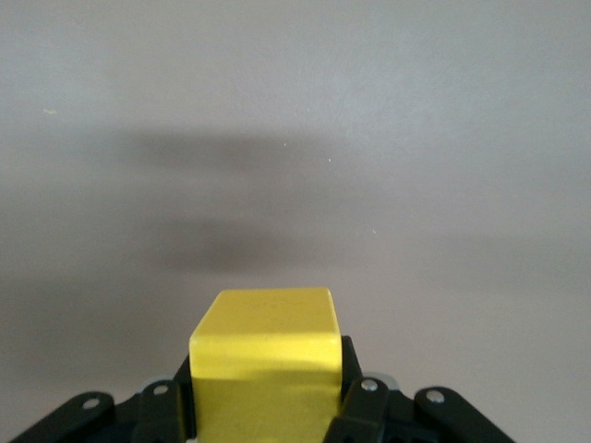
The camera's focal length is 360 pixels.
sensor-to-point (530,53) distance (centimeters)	29.7
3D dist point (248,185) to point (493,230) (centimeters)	23.5
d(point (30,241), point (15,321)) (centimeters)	9.6
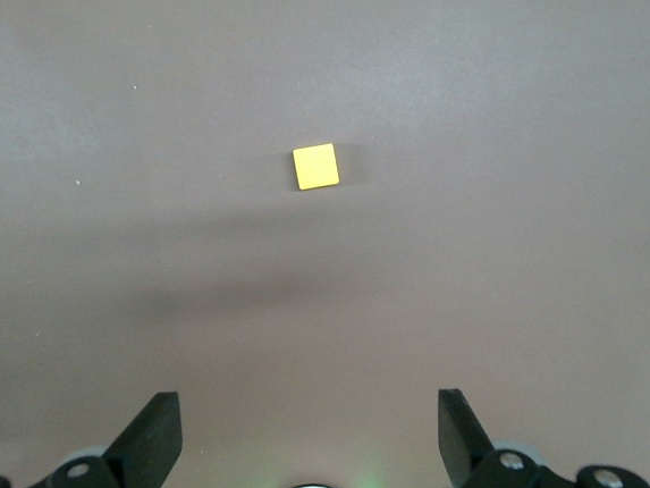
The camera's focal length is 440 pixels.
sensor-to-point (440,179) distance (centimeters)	58.3
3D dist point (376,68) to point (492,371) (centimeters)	46.1
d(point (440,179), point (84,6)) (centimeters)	50.2
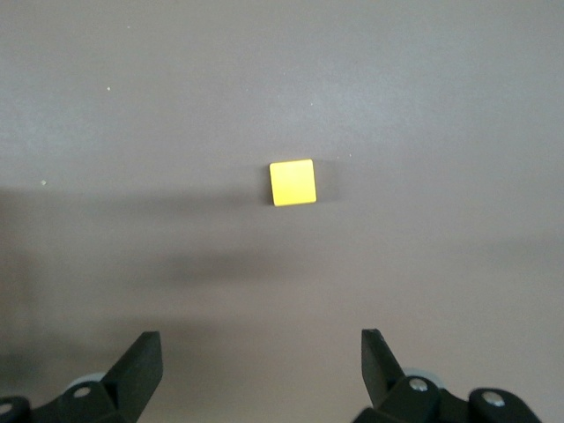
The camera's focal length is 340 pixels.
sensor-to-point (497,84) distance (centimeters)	41.7
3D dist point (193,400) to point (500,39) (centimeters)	62.9
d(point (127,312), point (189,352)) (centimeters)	10.3
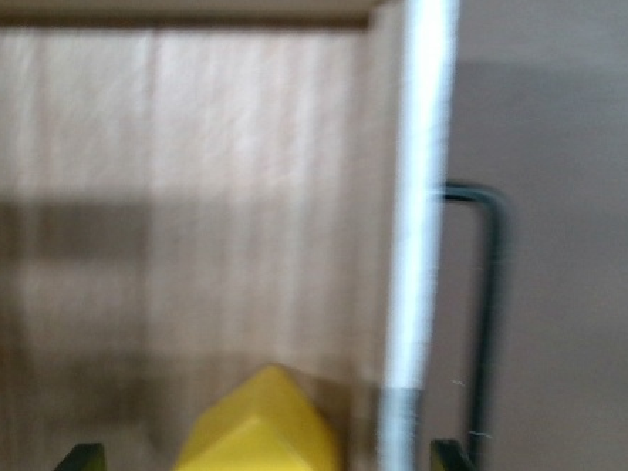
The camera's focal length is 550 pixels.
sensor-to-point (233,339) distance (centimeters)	25.7
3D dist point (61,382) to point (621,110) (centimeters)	34.7
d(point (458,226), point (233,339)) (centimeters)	17.0
